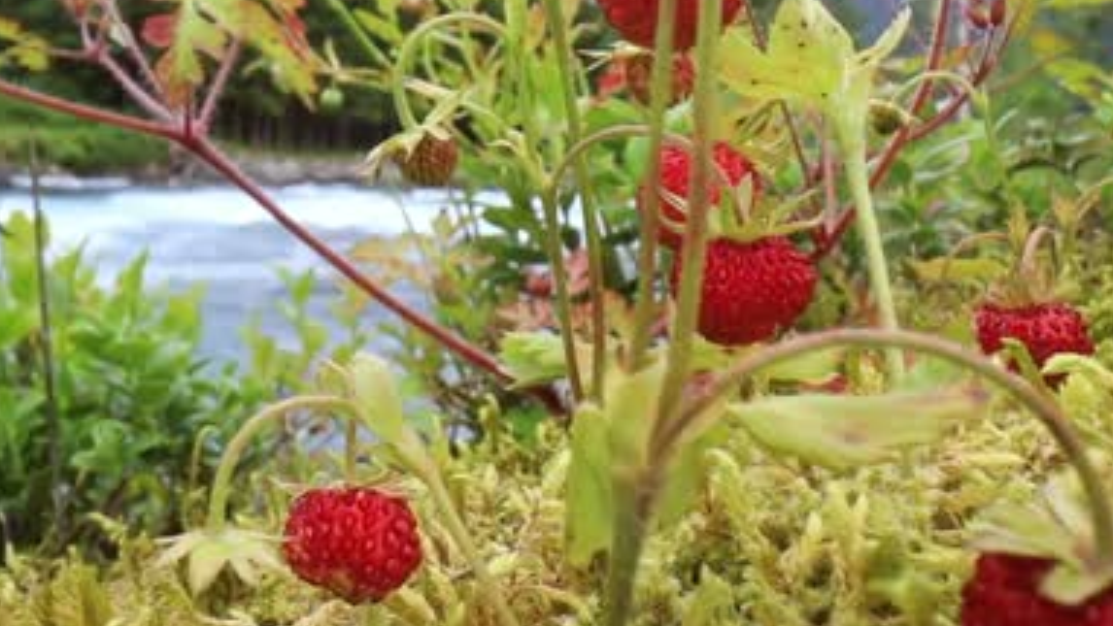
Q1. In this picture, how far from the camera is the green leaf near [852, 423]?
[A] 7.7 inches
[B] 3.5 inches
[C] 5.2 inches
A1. B

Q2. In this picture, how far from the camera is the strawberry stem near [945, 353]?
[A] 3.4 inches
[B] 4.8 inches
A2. A

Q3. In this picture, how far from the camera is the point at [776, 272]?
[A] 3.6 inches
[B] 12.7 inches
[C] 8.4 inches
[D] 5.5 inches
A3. D

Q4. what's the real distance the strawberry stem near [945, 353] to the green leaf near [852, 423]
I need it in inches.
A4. 0.3 inches.

